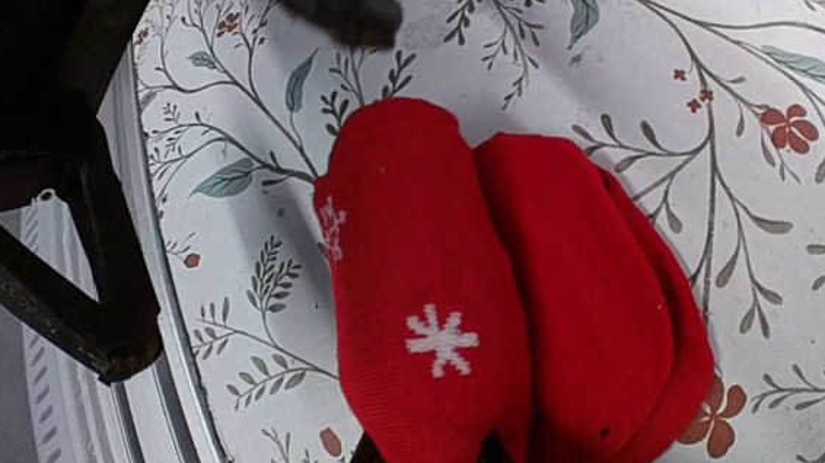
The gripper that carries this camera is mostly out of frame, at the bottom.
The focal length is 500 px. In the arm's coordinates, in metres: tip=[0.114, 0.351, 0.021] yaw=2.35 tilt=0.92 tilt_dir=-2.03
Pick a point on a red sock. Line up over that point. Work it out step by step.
Red sock: pixel (420, 265)
Where the gripper would land: (431, 447)
Gap right in the picture ≈ 0.009 m, after correcting for the viewing angle (in raw pixels, the point is left of the landing spot)
Gap up in the picture ≈ 0.033 m
Picture right, in the arm's axes = (cos(yaw), sin(yaw)) = (cos(2.35), sin(2.35)) = (-0.703, 0.711)
Picture up, in the arm's axes = (-sin(yaw), cos(yaw)) = (-0.711, -0.703)
Move = gap right · picture right + gap up · picture up = 0.009 · (-0.703, 0.711) + 0.033 · (-0.711, -0.703) = (-0.030, -0.017) m
Target = tip + move = (0.114, 0.351) + (-0.030, -0.017) = (0.084, 0.334) m
Distance to move = √((-0.030)² + (-0.017)²) = 0.034 m
Lined up to begin with (within 0.02 m)? 0.034 ≥ 0.02, so no
